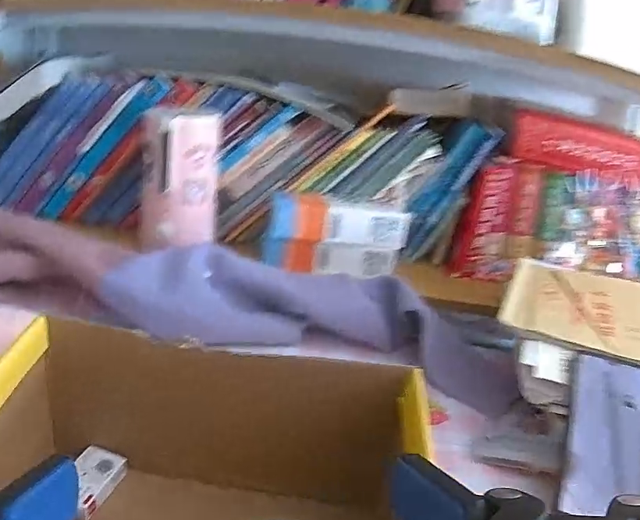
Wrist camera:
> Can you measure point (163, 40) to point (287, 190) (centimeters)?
32.2 cm
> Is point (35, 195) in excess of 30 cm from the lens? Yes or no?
yes
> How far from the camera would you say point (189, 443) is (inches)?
14.4 in
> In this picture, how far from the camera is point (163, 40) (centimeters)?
77.7 cm
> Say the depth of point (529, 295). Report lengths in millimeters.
529 mm
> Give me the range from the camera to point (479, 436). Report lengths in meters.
0.478 m
